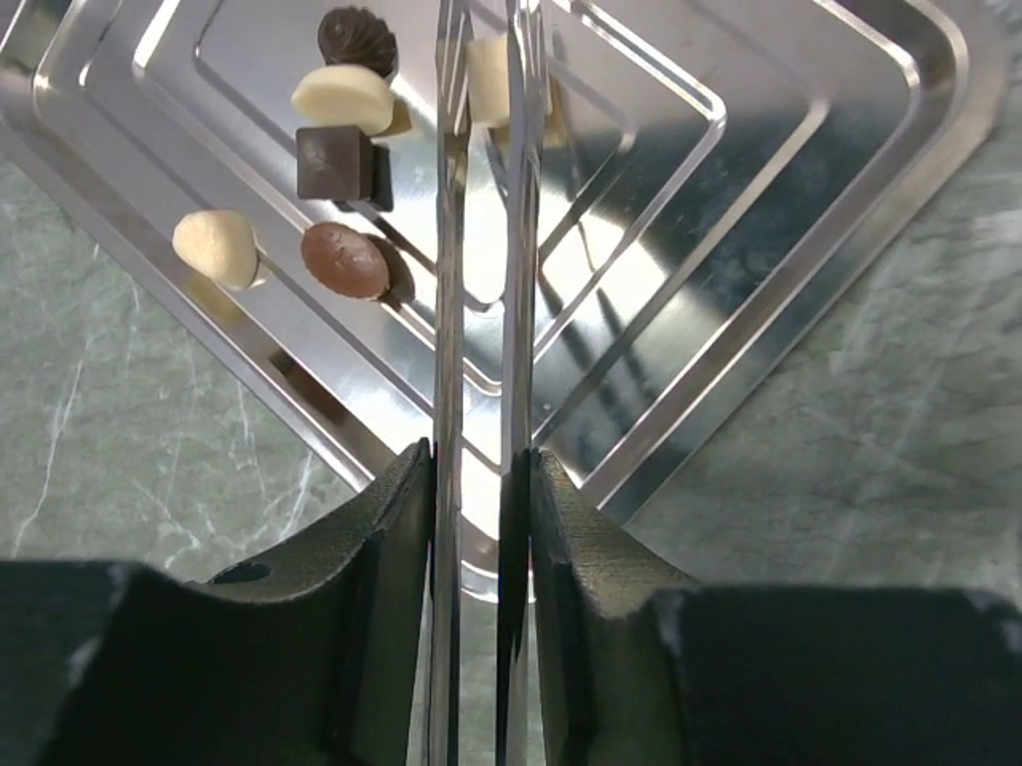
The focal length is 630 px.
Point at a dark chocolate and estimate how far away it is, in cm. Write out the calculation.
Location: (353, 35)
Edge pixels: (320, 30), (396, 48)
Size in the image = √((396 - 320)² + (48 - 30)²) = 78 px
True size ≈ 2.8 cm
Depth = focal length × true size / size in the image = 630 × 2.8 / 78 = 22.6 cm
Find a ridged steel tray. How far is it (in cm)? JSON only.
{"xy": [743, 147], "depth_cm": 21.3}
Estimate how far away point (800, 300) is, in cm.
20.6
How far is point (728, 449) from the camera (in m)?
0.22
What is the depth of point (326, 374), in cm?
26.1
